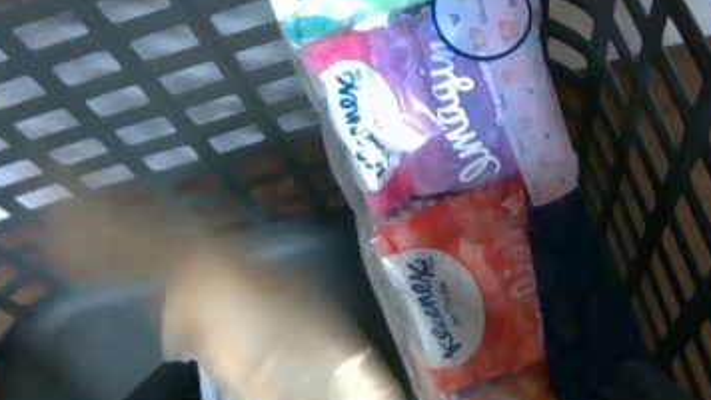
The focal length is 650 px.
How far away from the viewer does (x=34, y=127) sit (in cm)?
31.0

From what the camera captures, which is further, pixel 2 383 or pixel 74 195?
pixel 2 383

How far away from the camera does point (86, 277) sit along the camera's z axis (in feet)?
1.35

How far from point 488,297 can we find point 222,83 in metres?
0.18

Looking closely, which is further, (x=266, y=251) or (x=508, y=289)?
(x=266, y=251)

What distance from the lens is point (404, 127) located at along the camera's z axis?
0.567 feet

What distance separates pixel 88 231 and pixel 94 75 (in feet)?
0.40

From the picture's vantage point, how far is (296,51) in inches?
7.03

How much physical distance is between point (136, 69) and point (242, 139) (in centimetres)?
6.5

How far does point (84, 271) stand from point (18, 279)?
3.6cm

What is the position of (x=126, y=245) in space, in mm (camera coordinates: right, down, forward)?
(-133, 26, 395)

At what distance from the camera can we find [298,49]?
17.8 centimetres

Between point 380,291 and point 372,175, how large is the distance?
0.124 ft

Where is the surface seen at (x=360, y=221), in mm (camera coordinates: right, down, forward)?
(2, 6, 192)

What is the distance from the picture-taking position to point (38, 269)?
0.40 meters

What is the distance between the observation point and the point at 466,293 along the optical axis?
0.582 feet

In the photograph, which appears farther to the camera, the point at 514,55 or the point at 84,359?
the point at 84,359

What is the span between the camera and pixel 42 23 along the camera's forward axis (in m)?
0.26

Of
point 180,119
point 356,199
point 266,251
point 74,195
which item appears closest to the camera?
point 356,199

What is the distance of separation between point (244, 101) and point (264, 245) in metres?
0.12

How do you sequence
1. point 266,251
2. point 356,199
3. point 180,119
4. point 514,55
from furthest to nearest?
point 266,251
point 180,119
point 356,199
point 514,55

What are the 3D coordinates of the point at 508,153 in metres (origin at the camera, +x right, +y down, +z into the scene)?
(0.041, -0.013, 0.170)

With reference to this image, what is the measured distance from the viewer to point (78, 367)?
0.41 meters
